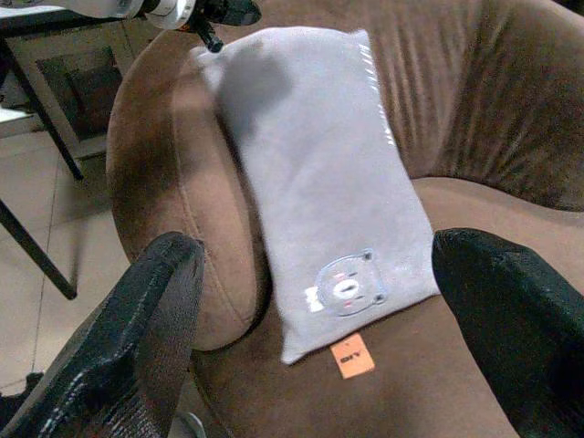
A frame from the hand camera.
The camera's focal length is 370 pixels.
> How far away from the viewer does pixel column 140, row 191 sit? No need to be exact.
about 0.46 m
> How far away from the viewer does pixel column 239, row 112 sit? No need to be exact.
about 0.49 m
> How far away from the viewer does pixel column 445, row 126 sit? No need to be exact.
about 0.66 m
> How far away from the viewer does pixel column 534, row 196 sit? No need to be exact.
about 0.63 m
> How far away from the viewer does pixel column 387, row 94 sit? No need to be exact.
about 0.63 m
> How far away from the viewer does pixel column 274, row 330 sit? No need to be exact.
about 0.48 m
